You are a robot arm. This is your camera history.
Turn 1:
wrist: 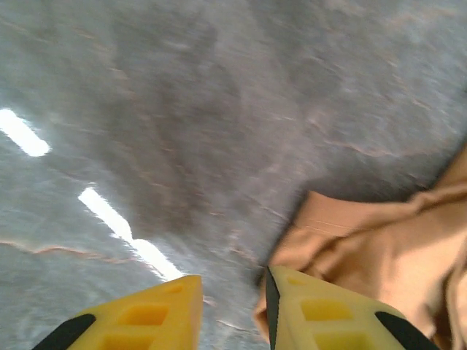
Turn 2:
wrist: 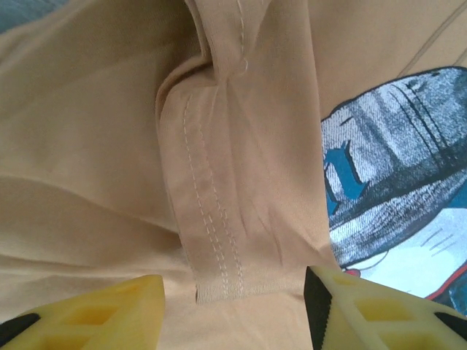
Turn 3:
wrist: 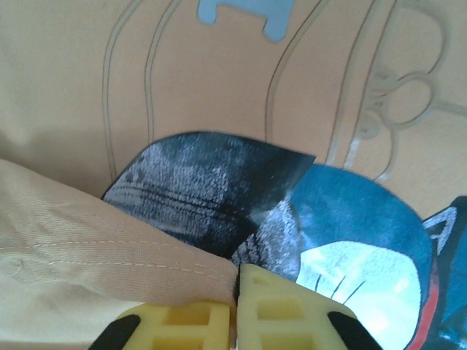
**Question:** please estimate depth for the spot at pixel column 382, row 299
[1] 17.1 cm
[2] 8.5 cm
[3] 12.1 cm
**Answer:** 3

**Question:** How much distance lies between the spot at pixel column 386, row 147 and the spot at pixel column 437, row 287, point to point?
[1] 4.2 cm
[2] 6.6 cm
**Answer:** 2

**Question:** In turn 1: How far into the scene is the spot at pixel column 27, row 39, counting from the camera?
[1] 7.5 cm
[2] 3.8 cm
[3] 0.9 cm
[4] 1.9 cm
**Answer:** 1

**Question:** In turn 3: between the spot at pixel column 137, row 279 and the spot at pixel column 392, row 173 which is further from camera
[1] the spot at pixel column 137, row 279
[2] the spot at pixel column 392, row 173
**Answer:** 2

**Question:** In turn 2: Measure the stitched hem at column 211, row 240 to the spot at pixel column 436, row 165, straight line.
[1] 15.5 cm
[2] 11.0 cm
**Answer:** 2

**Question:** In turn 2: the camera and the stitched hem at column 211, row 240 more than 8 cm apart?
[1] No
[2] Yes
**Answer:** 2

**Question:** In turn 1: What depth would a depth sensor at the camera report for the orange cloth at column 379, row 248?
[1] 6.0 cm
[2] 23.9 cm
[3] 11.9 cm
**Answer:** 3

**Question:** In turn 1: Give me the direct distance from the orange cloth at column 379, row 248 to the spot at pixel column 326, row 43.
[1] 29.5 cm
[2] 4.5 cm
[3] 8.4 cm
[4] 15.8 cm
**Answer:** 3

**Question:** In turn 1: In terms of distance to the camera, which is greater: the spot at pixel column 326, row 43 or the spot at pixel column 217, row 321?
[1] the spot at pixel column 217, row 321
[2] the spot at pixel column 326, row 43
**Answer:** 1

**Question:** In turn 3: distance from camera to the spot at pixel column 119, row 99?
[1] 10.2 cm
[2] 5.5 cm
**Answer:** 1

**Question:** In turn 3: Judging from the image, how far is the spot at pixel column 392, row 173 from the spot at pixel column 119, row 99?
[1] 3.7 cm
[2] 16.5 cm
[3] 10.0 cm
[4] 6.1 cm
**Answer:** 3

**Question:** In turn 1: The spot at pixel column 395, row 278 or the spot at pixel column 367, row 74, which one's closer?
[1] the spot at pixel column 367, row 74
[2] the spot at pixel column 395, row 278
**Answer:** 1

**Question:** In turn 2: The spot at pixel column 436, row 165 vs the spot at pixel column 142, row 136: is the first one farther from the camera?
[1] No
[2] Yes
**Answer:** 2

